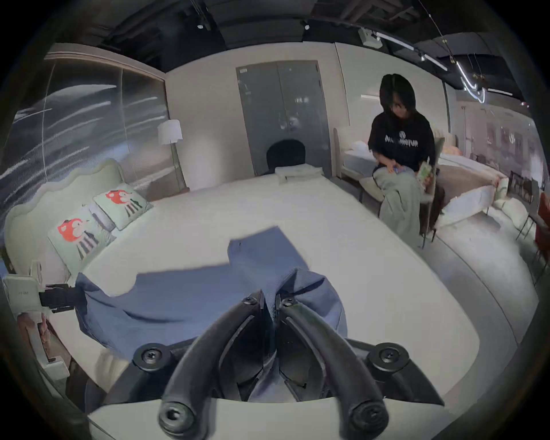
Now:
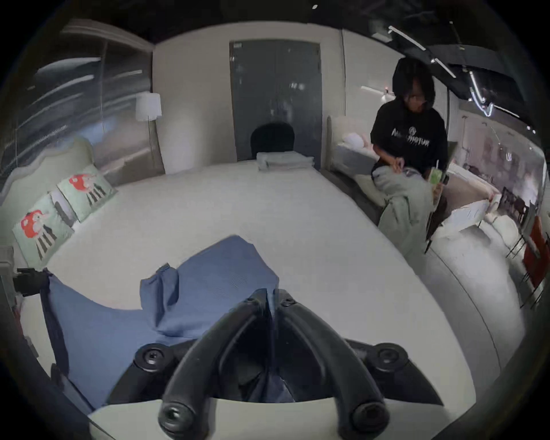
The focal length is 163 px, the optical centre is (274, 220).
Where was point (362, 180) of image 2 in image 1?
[366, 182]
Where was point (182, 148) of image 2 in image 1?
[202, 168]
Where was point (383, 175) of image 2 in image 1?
[381, 175]
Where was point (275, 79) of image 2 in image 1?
[282, 98]
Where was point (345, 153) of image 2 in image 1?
[353, 160]
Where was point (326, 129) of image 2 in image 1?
[334, 140]
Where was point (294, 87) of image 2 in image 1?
[299, 101]
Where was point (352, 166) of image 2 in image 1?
[360, 171]
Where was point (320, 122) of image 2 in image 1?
[327, 134]
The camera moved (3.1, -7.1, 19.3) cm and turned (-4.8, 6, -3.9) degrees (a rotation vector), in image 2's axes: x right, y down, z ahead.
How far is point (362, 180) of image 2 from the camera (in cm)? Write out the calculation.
Match in image 1: (366, 182)
Lens distortion: too large to triangulate
Estimated depth ≈ 93.5 cm
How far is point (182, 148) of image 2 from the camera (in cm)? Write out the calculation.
Match in image 1: (202, 168)
Lens distortion: too large to triangulate
Estimated depth ≈ 223.9 cm
